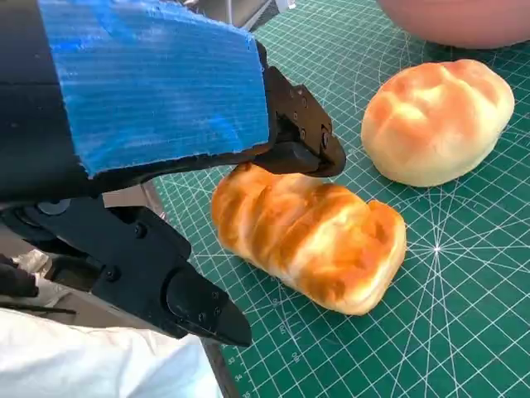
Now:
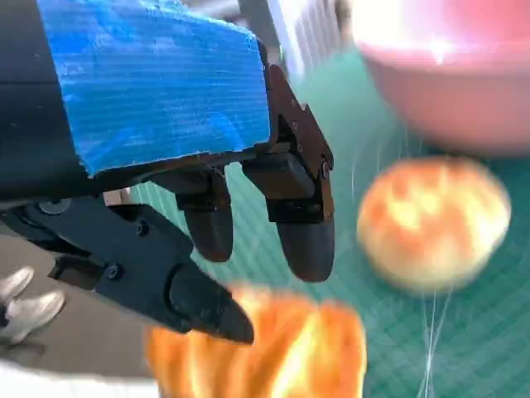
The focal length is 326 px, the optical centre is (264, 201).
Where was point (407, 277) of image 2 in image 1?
[414, 176]
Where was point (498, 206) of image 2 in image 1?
[502, 95]
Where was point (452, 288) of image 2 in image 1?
[458, 184]
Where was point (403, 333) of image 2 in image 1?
[412, 229]
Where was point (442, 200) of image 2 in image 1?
[445, 97]
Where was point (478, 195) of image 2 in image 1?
[481, 86]
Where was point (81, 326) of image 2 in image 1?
hidden
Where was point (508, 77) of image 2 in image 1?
out of view
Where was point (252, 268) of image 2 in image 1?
hidden
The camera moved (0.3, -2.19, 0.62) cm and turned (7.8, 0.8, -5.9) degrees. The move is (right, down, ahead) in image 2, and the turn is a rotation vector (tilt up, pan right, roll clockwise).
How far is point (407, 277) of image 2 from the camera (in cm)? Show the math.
In image 1: (414, 176)
Lens distortion: small
Without the rotation = (414, 176) rotated by (-7.8, -0.8, 5.9) degrees = (408, 236)
Parallax in y = 236 - 277 = -41 px
Pixels from centre = 236 - 201 = 35 px
Depth = (focal length × move down - pixels from centre × move ahead) / parallax = (326 × (-2.19) - 35 × 0.62) / (-41) = (-713.94 - 21.7) / (-41) = -735.64 / (-41) = 17.9 cm
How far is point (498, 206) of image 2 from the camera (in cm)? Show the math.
In image 1: (502, 95)
Lens distortion: small
Without the rotation = (502, 95) rotated by (-7.8, -0.8, 5.9) degrees = (495, 166)
Parallax in y = 166 - 206 = -40 px
Pixels from centre = 166 - 201 = -35 px
Depth = (focal length × move down - pixels from centre × move ahead) / parallax = (326 × (-2.19) - (-35) × 0.62) / (-40) = (-713.94 - (-21.7)) / (-40) = -692.24 / (-40) = 17.3 cm
